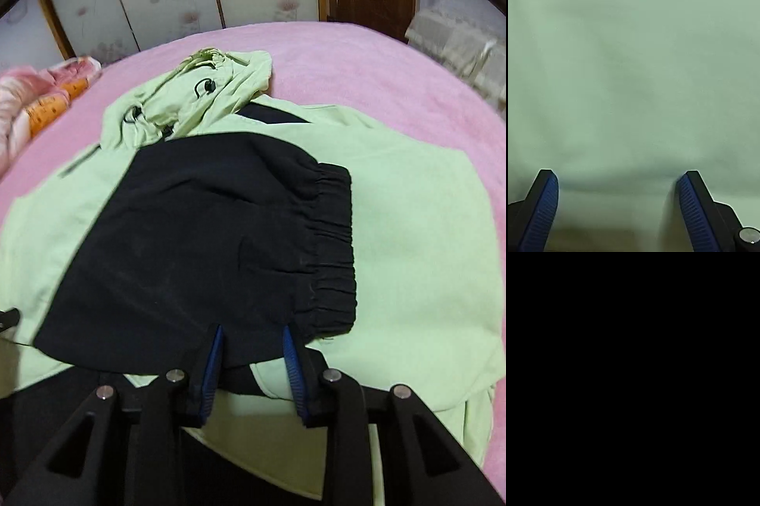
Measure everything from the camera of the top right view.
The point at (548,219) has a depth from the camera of 10 cm.
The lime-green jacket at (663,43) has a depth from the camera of 13 cm.
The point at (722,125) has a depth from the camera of 12 cm.
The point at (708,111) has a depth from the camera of 12 cm.
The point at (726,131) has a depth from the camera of 12 cm.
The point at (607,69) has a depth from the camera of 12 cm.
